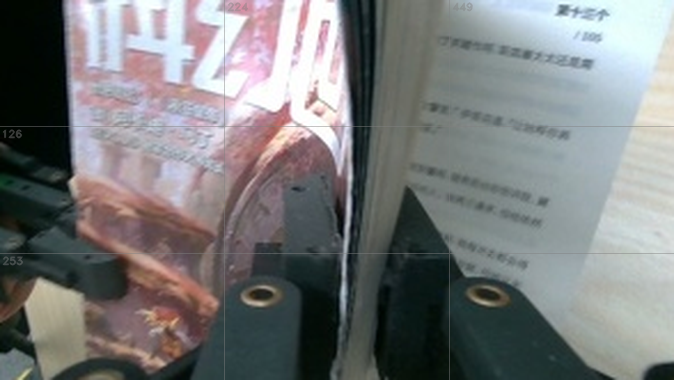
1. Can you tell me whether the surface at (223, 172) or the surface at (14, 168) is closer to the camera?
The surface at (223, 172).
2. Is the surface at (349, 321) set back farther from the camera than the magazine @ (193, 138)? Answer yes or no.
No.
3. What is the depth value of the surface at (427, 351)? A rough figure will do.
About 3 in.
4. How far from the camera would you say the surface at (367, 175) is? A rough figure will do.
About 3 in.
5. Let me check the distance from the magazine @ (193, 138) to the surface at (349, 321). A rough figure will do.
About 4 in.
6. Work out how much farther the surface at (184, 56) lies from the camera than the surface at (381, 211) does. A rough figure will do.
About 3 in.
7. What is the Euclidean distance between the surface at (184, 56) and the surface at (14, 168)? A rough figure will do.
About 6 in.
